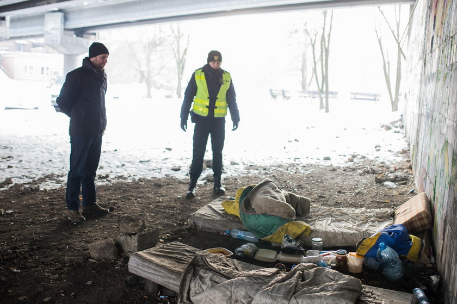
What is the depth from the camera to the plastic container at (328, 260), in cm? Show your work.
Edges: (320, 260), (335, 260)
True size across the view ~ 13.8 cm
Size in the image = 335 - 320 = 15 px
Focal length ~ 400 px
Distance = focal length * true size / size in the image = 400 * 13.8 / 15 = 368.0 cm
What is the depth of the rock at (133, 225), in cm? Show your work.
Edges: (119, 229), (148, 222)
True size across the view ~ 28.8 cm
Size in the image = sqrt((148 - 119)**2 + (229 - 222)**2) = 30 px
Distance = focal length * true size / size in the image = 400 * 28.8 / 30 = 384.0 cm
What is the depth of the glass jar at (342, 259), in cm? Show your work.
Edges: (341, 249), (341, 271)
True size across the view ~ 19.9 cm
Size in the image = 271 - 249 = 22 px
Distance = focal length * true size / size in the image = 400 * 19.9 / 22 = 361.8 cm
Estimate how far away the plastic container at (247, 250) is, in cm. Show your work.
Edges: (235, 250), (257, 250)
True size across the view ~ 22.2 cm
Size in the image = 257 - 235 = 22 px
Distance = focal length * true size / size in the image = 400 * 22.2 / 22 = 403.6 cm
